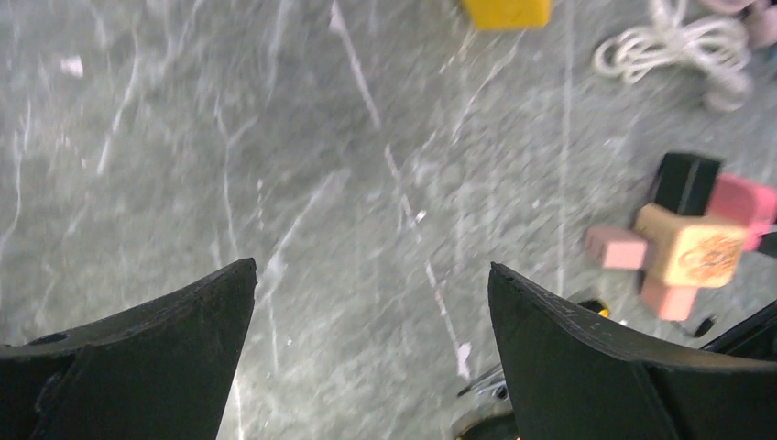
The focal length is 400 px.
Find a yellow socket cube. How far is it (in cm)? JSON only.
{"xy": [700, 242], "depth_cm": 31.4}
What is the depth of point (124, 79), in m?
0.261
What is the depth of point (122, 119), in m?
0.262
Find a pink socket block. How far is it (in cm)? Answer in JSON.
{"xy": [667, 300], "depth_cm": 35.1}
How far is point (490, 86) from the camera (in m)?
0.338
